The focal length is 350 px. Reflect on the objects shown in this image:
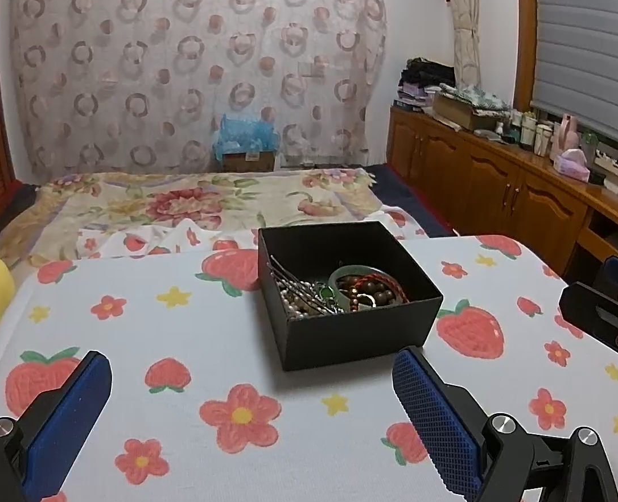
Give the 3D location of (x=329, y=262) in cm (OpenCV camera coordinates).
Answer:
(2.1, 1.1, 36.0)

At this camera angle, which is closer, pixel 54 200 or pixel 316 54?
pixel 54 200

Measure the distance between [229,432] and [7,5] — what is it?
2469 millimetres

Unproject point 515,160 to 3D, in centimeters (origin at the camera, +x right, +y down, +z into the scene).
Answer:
(93.3, -39.0, 132.3)

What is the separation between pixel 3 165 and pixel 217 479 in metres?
1.280

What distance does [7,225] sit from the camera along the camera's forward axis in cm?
76.6

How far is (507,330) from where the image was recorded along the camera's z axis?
0.316m

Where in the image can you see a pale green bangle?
(353,272)

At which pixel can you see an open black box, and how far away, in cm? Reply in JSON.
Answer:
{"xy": [359, 330], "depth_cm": 25.2}

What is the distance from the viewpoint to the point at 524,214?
4.290 feet

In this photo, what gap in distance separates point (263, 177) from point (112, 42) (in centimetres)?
127.8

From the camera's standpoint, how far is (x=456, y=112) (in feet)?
5.411

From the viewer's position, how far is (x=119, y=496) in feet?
0.489

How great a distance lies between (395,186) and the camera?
140.0cm

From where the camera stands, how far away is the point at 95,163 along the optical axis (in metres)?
1.814

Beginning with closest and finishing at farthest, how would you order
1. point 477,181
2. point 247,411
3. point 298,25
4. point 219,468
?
point 219,468
point 247,411
point 477,181
point 298,25

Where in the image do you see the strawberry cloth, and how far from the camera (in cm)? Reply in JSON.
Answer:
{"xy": [196, 435], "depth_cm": 20.0}

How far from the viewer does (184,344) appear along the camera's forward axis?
268mm

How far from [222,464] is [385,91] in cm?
238.8

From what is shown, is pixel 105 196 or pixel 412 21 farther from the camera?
pixel 412 21
